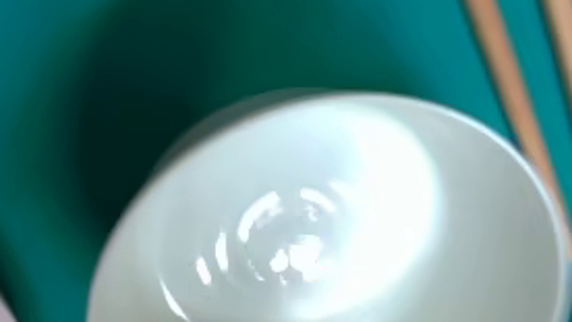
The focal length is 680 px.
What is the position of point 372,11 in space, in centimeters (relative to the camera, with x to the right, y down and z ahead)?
(2.3, -4.2, 19.1)

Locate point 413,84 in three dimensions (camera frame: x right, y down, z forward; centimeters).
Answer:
(3.6, -2.2, 20.3)

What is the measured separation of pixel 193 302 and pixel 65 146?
2.31 inches

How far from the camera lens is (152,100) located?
18.7cm

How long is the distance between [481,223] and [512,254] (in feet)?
0.035

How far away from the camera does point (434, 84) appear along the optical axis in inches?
8.03

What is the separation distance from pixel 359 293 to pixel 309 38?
7.7cm

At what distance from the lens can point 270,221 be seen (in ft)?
0.637

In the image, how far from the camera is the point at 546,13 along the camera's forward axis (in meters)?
0.201

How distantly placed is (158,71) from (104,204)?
0.143ft

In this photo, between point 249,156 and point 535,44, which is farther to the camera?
point 535,44

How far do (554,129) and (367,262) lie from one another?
0.071 metres

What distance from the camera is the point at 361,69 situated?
19.7cm

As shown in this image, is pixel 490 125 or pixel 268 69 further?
pixel 490 125

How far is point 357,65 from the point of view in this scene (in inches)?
7.74

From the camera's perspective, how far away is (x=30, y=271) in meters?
0.198

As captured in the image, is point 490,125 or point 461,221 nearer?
point 461,221

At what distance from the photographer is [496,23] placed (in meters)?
0.197

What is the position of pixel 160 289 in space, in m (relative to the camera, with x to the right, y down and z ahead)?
(-0.036, 0.036, 0.189)

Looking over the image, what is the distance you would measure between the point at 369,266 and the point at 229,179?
0.052 metres

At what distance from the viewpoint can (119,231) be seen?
150mm
